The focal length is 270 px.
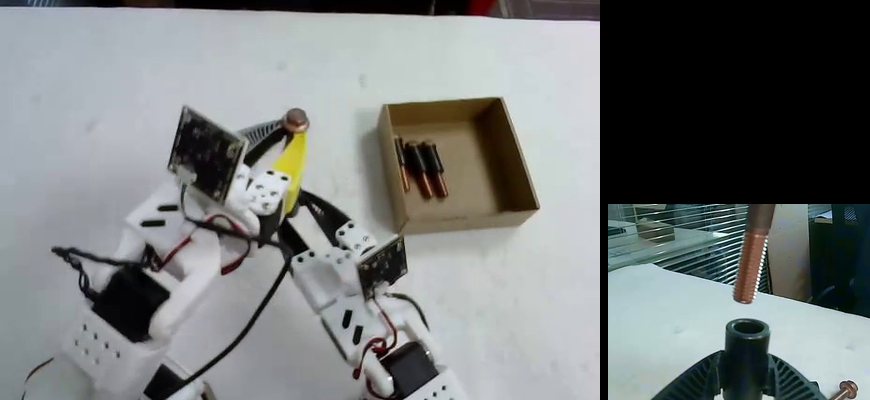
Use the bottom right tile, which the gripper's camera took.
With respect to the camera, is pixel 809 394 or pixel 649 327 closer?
pixel 809 394

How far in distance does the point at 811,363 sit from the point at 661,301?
1.150ft

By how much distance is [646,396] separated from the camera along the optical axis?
0.328 metres

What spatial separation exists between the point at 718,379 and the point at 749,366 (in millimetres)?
15

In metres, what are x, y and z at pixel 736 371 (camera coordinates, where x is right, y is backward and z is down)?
(-0.001, -0.122, 0.031)

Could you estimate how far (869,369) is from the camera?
1.137ft

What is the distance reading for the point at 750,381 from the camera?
12.3cm

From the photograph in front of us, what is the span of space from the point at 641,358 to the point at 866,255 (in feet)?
1.815

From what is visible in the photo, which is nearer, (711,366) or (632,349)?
(711,366)

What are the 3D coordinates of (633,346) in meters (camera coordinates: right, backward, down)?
(-0.162, -0.429, 0.068)

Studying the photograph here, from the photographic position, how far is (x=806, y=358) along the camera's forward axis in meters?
0.377

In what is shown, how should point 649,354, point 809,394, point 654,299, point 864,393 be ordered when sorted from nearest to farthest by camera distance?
point 809,394
point 864,393
point 649,354
point 654,299

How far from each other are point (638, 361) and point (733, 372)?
1.003 feet

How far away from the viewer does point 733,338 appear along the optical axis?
0.119 metres

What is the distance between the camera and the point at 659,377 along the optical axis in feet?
1.175

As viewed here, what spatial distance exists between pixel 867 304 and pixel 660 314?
1.678 feet

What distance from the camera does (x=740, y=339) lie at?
0.117m

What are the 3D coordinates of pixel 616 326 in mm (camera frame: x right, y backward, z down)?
(-212, -490, 43)

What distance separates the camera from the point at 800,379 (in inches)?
4.25

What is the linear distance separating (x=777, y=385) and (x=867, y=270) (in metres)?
0.647

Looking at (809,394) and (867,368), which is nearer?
(809,394)

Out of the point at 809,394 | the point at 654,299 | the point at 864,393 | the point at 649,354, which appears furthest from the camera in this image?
the point at 654,299

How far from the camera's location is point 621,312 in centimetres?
54.4
